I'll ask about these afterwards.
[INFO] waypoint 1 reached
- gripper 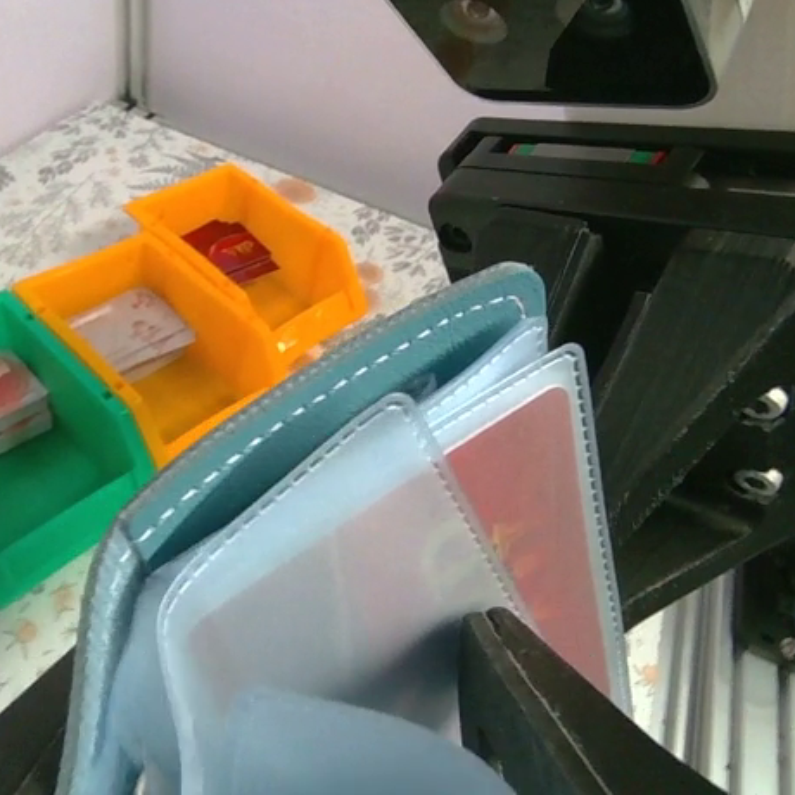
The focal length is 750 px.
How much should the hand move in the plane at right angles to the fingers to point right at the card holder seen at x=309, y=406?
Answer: Needs 1 mm left and 37 mm up to point at the card holder seen at x=309, y=406.
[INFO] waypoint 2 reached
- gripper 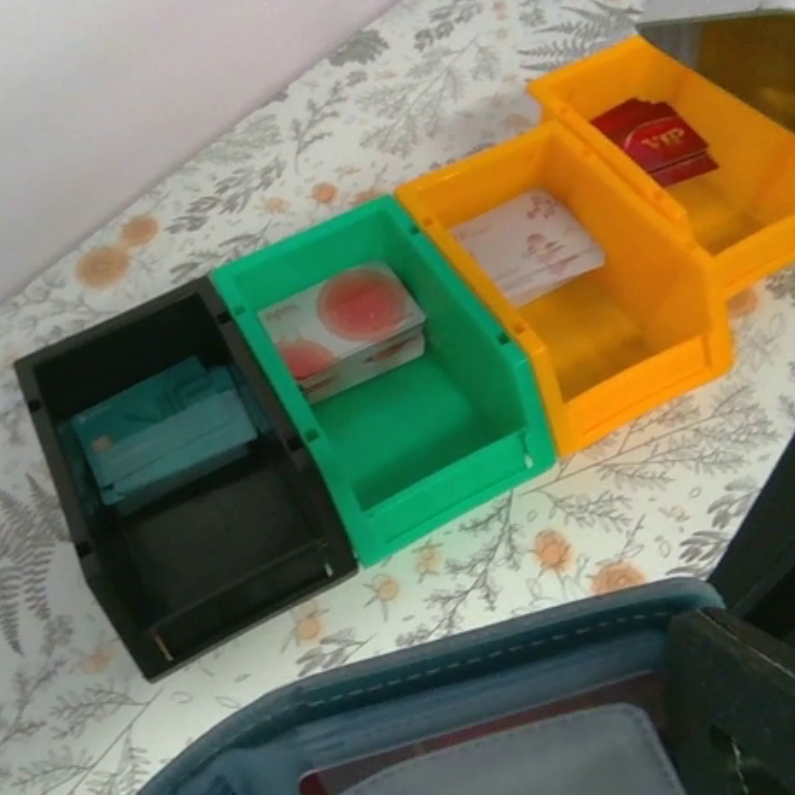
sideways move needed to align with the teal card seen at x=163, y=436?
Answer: That's 88 mm left.
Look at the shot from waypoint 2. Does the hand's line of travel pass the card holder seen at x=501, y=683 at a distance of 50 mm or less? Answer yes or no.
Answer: yes
